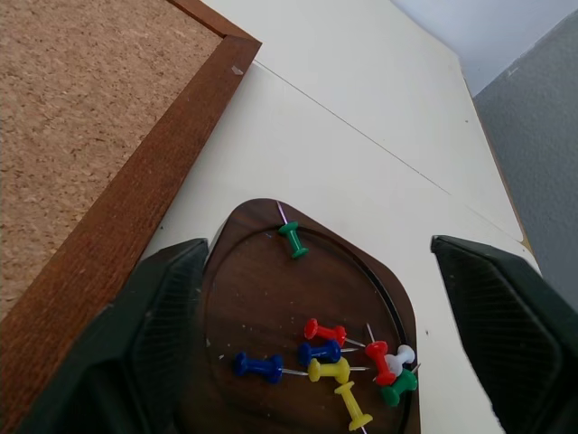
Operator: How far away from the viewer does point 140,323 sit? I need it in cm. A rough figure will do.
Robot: Maybe 6 centimetres.
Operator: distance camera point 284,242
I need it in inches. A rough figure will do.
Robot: 6 inches or so.
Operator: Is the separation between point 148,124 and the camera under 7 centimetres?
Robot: no
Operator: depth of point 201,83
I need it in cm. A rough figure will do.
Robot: It's roughly 16 centimetres from the lens.
